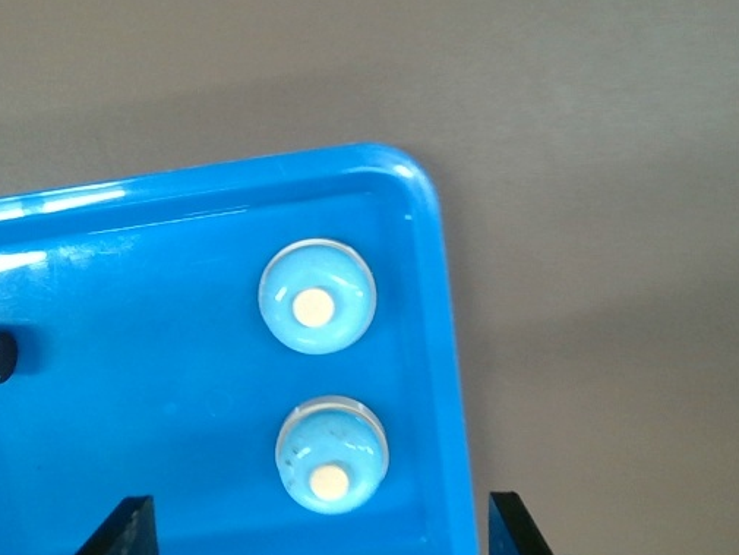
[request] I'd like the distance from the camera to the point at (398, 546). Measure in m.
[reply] 0.336m
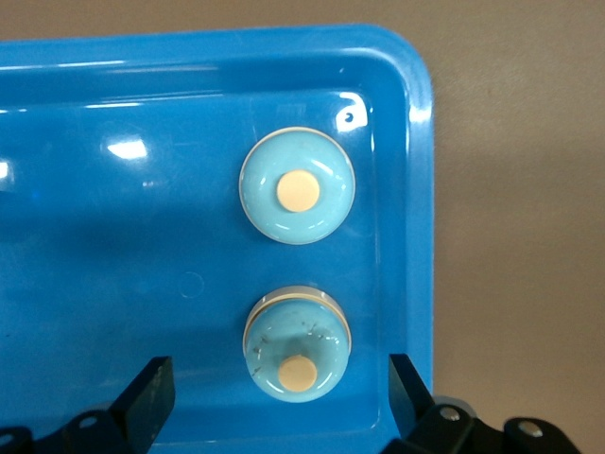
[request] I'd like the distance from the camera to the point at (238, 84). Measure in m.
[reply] 0.195m
